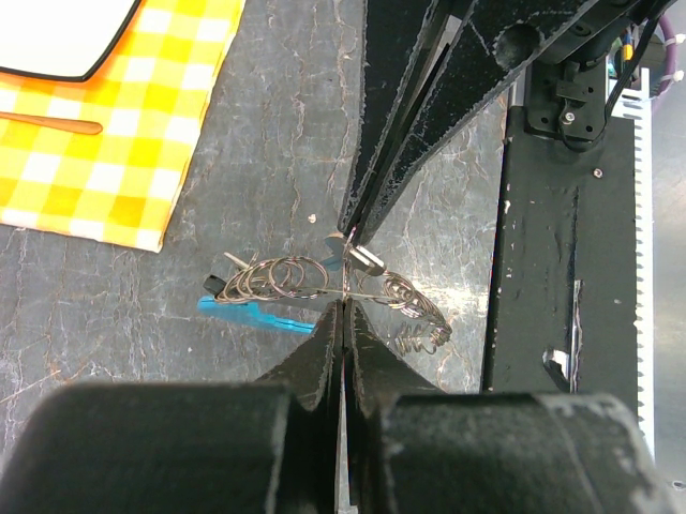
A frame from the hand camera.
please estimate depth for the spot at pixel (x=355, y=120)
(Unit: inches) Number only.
14.2
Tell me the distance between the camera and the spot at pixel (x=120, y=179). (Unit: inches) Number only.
13.0
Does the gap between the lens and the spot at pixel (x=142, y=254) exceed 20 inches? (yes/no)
no
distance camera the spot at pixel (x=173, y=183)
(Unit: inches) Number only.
12.9
